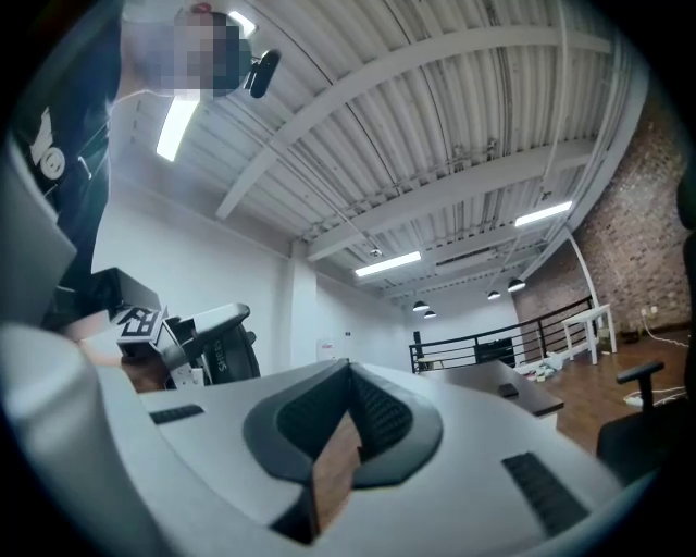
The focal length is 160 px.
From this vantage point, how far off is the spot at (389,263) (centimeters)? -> It's about 265.9 cm away.
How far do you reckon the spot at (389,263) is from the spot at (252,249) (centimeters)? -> My estimate is 216.8 cm.
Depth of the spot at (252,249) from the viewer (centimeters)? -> That's 224.8 cm.
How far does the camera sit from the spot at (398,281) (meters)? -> 5.025 m or so.
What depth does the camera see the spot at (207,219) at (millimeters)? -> It's 1657 mm away.
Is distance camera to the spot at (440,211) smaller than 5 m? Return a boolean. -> true
